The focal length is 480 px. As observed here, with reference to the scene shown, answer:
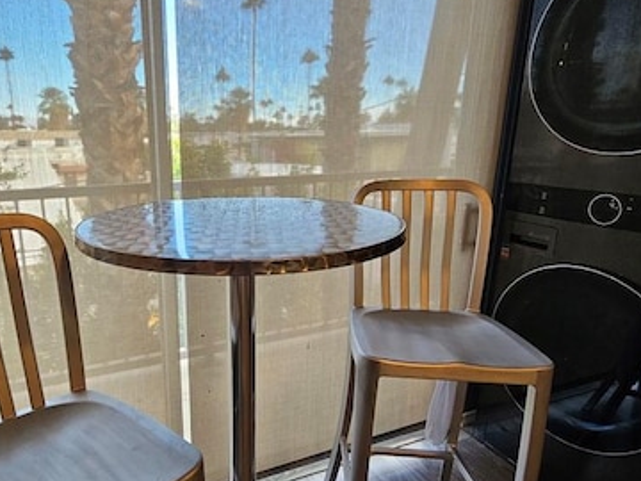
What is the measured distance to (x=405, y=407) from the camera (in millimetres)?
2076

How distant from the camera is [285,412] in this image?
175cm

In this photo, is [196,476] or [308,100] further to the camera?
[308,100]

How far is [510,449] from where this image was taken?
1983 millimetres

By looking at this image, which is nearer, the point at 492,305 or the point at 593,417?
the point at 593,417

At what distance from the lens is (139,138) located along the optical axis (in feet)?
4.29

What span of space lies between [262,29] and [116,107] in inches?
19.1

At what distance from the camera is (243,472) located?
1047mm

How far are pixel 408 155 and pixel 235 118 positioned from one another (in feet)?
2.18

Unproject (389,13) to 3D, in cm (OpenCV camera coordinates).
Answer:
(20, -72, 161)

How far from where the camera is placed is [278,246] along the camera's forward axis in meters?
0.81

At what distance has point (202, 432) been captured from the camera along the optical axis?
1569 millimetres

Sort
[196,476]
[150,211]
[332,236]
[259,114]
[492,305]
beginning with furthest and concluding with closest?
[492,305], [259,114], [150,211], [332,236], [196,476]

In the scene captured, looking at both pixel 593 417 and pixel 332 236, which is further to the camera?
pixel 593 417

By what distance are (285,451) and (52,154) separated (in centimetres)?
134

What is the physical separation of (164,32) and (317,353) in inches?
46.0

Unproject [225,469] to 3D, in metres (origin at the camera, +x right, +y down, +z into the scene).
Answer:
(-0.36, 0.84, 1.69)

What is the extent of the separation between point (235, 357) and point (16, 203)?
752 millimetres

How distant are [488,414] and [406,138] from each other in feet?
3.81

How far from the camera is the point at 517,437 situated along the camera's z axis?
1.93 m

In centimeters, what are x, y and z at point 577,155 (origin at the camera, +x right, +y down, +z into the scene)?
(77, -26, 167)

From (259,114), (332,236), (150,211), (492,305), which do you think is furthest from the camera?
(492,305)

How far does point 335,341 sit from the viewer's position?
177cm
